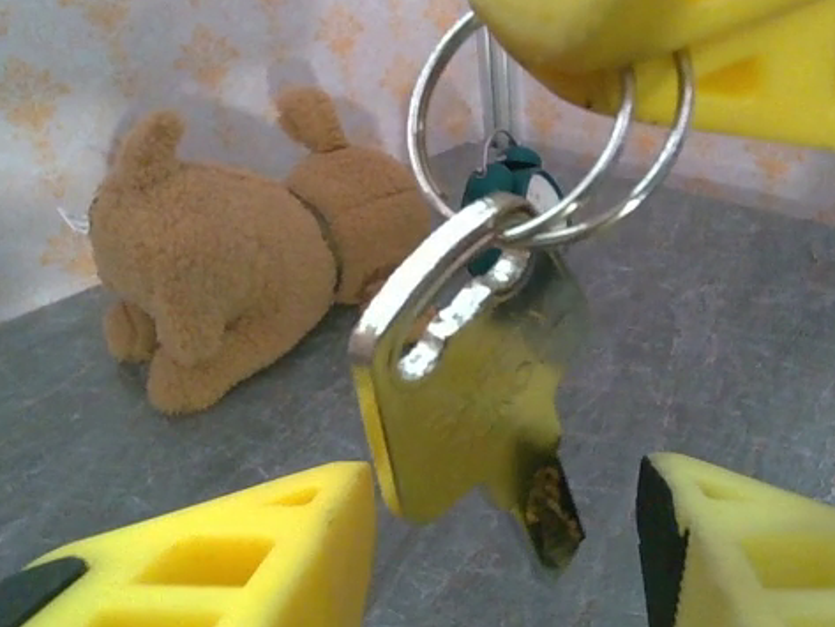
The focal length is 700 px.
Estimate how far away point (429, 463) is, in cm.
8.3
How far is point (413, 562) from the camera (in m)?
0.310
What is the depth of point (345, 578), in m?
0.083
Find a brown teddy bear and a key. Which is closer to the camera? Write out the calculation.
Brown teddy bear: pixel (225, 262), depth: about 39.2 cm
Key: pixel (456, 407), depth: about 8.4 cm
Depths: 8.4 < 39.2
Closer to the camera: key
